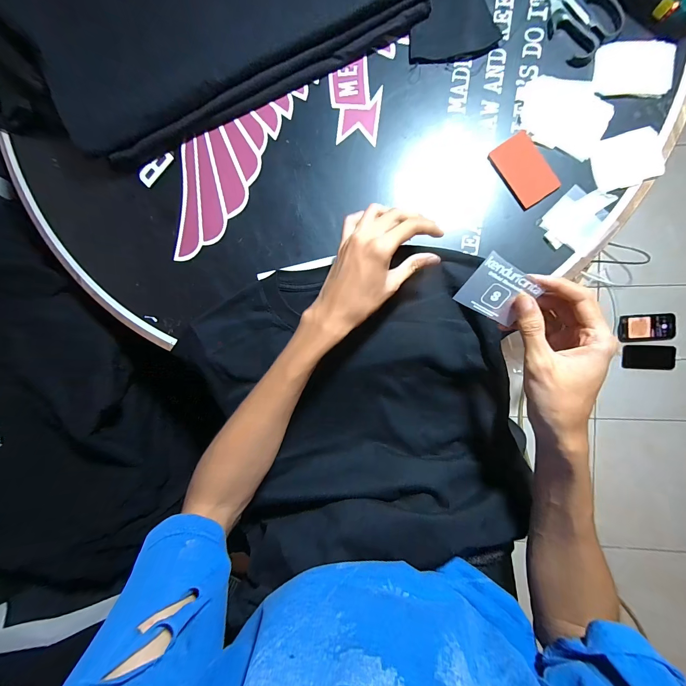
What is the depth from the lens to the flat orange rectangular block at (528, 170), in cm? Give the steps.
Edges: (504, 141), (544, 199)
Actual span parallel to the image plane ≈ 8.9 cm
Span in pixels = √((544 − 504)² + (199 − 141)²) = 70 px
Focal length ≈ 290 px
Distance from the camera = focal length × actual span ÷ span in pixels = 290 × 8.9 ÷ 70 = 36.9 cm
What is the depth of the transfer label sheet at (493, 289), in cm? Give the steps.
Edges: (466, 281), (514, 320)
Actual span parallel to the image plane ≈ 5.8 cm
Span in pixels = √((514 − 466)² + (320 − 281)²) = 62 px
Distance from the camera = focal length × actual span ÷ span in pixels = 290 × 5.8 ÷ 62 = 27.1 cm
